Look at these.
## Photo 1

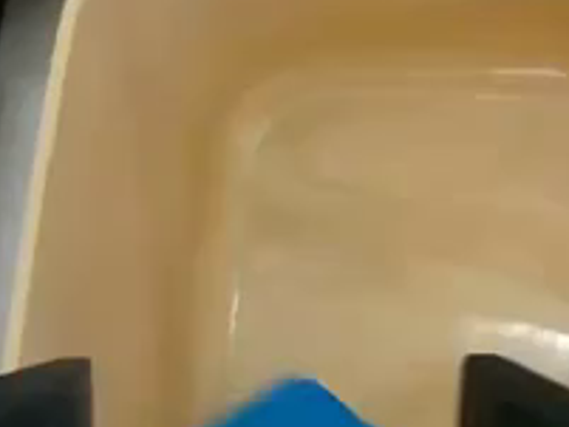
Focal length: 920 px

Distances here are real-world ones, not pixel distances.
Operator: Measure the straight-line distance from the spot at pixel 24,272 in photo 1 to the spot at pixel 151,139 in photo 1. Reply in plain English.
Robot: I'd say 41 mm.
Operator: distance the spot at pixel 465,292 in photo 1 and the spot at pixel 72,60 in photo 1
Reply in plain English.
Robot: It comes to 85 mm.
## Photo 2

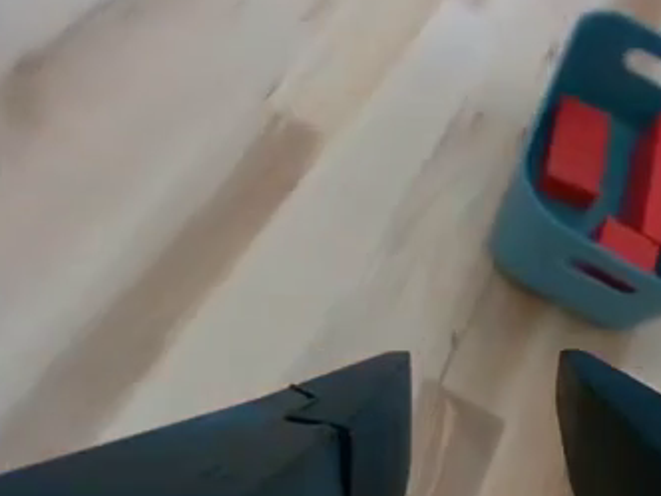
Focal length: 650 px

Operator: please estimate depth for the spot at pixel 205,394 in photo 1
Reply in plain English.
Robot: Somewhere near 177 mm.
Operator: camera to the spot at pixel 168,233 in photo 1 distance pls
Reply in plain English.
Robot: Estimated at 171 mm.
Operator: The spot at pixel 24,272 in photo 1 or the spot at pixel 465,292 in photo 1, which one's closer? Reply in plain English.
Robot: The spot at pixel 24,272 in photo 1 is in front.
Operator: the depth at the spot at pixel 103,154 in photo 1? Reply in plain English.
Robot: Approximately 147 mm.
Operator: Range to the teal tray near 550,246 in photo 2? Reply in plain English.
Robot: Approximately 257 mm.
